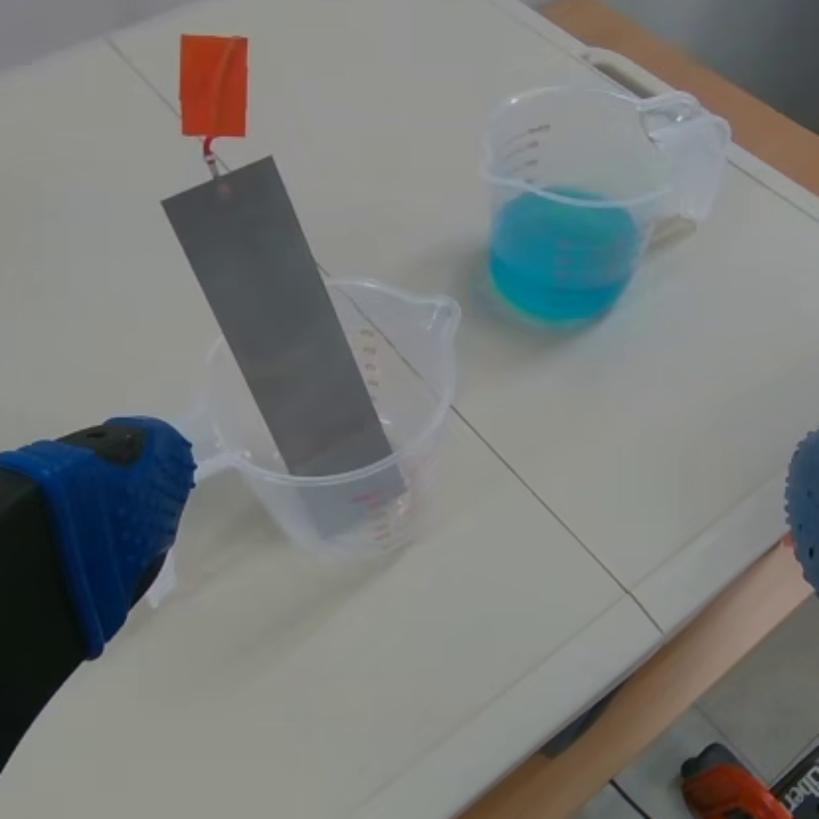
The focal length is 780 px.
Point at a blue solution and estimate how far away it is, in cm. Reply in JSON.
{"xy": [562, 256], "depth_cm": 36.6}
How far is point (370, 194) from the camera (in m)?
0.46
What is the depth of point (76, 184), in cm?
45.9
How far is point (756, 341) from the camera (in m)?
0.40
